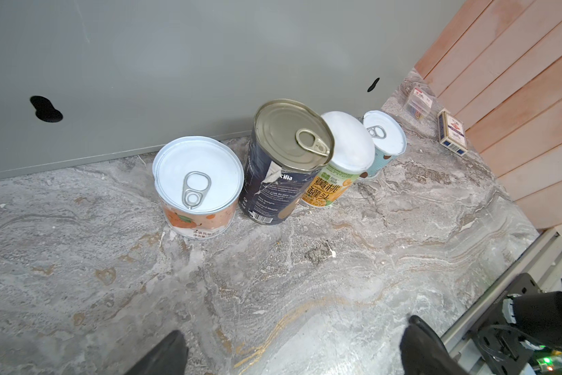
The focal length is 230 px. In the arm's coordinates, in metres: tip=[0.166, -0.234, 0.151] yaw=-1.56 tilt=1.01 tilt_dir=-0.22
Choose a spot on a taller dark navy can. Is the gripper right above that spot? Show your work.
Taller dark navy can: pixel (291, 142)
Going straight down, the gripper lands at: (239, 345)
Offset right in the image ~ 0.013 m
Offset up in the image ~ 0.139 m
Image right, in the arm's axes = (cos(yaw), sin(yaw)) = (cos(-1.56), sin(-1.56)) = (0.011, -1.000)
Image up, in the arm's axes = (-sin(yaw), cos(yaw)) = (1.000, 0.011)
Move = offset right * image right + offset up * image up = 0.013 * (0.011, -1.000) + 0.139 * (1.000, 0.011) = (0.139, -0.011) m
Target = tip + move = (0.166, -0.234) + (0.139, -0.011) = (0.305, -0.245) m
Distance to move = sqrt(0.139**2 + (-0.011)**2) = 0.139 m
Lined up (within 0.02 m)? 0.139 >= 0.02, so no
